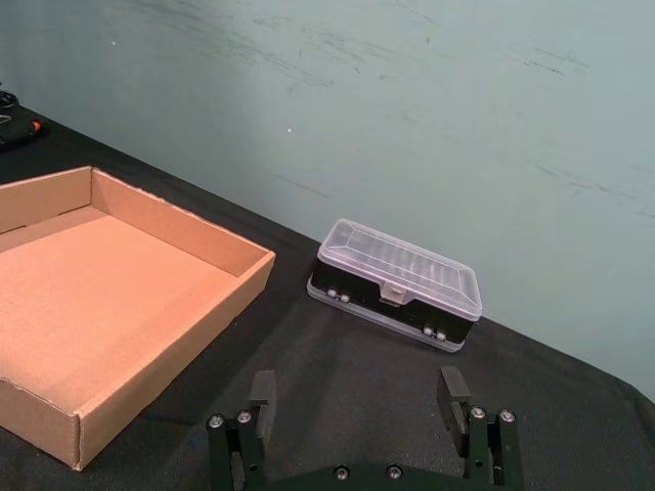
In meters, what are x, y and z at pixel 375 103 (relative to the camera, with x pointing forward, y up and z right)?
(0.661, 0.235, 0.080)

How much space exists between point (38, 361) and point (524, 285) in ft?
2.229

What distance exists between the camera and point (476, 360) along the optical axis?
1.236 ft

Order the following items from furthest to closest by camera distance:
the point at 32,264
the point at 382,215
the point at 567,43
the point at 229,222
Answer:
1. the point at 382,215
2. the point at 567,43
3. the point at 229,222
4. the point at 32,264

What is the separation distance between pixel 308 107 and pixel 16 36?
0.693m

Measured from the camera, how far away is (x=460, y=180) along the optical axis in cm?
65.9

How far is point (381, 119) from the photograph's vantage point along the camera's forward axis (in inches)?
26.22

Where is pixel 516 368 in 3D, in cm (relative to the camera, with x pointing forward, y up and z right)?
(38.4, -11.8, 18.2)

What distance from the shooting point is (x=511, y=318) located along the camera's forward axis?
2.360ft

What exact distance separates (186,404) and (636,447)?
36.8 centimetres

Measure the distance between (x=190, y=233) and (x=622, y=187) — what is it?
23.65 inches

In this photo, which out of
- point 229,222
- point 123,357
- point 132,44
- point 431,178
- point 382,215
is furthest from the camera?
point 132,44

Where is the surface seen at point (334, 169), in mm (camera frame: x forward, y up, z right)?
(726, 139, 14)

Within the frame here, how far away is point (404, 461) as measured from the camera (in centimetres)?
25.8

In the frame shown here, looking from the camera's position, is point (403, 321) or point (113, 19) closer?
point (403, 321)

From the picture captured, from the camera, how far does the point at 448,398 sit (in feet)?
0.481

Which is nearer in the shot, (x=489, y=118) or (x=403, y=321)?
(x=403, y=321)

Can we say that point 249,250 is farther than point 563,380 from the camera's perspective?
No

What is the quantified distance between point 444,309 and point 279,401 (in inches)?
6.58

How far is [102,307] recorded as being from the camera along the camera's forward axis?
0.287 m

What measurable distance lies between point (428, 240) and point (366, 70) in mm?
306

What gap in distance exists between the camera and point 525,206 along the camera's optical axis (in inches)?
25.11

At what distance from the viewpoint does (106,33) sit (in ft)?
2.580
